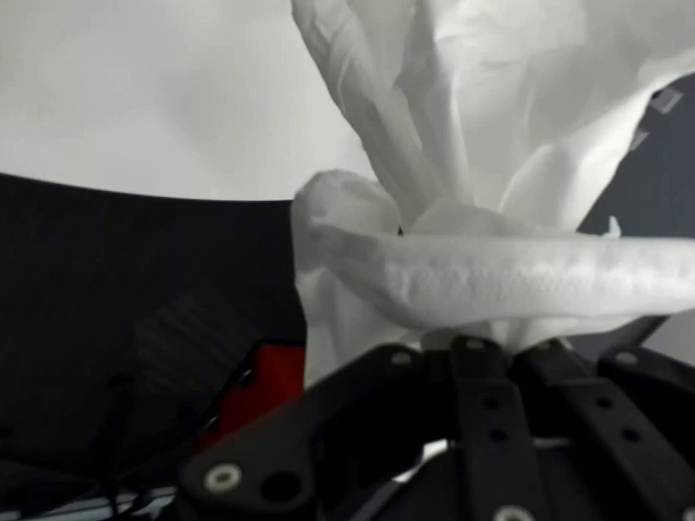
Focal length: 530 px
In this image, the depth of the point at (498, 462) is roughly 7.9 cm.
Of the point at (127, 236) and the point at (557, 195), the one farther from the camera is the point at (127, 236).
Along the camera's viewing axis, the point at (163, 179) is 58.6 cm out.
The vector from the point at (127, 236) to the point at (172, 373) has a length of 70.0 cm.
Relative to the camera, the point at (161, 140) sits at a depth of 55.5 cm.
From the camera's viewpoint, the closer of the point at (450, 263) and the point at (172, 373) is the point at (450, 263).
